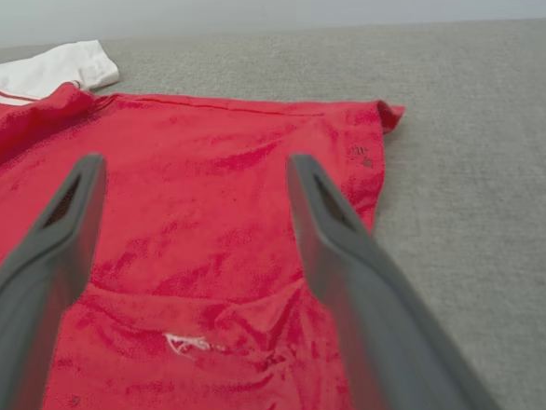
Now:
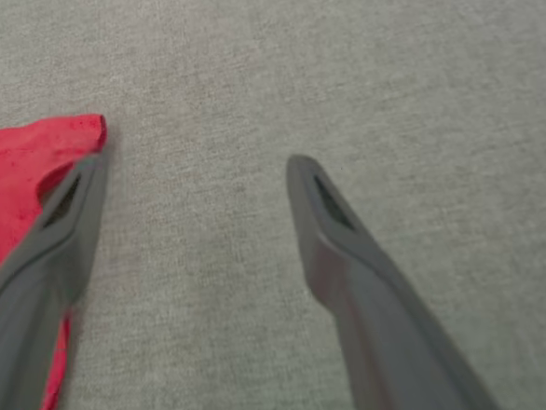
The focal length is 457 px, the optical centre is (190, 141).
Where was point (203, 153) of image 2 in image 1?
[499, 244]
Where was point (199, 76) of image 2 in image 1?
[486, 182]
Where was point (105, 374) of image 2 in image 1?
hidden
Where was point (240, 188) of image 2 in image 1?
[540, 282]
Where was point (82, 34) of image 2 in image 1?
hidden
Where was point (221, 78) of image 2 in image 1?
[508, 189]
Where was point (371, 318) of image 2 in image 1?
on the gripper
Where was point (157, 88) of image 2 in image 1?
[446, 181]
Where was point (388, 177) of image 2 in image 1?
out of view
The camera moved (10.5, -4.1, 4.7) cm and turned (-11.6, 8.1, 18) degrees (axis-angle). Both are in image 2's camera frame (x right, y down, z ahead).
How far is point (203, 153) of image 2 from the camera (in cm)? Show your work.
In image 1: (499, 244)
Lens distortion: too large to triangulate
Estimated depth ≈ 17.5 cm
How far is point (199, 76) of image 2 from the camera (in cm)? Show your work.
In image 1: (486, 182)
Lens distortion: small
Without the rotation = (486, 182) rotated by (11.6, -8.1, -18) degrees = (392, 12)
Parallax in x = 392 - 199 = 193 px
Pixels from centre = 392 - 190 = 202 px
Depth = (focal length × move right - pixels from centre × move ahead) / parallax = (457 × 10.5 - 202 × 4.7) / 193 = (4798.5 - 949.4) / 193 = 3849.1 / 193 = 19.9 cm
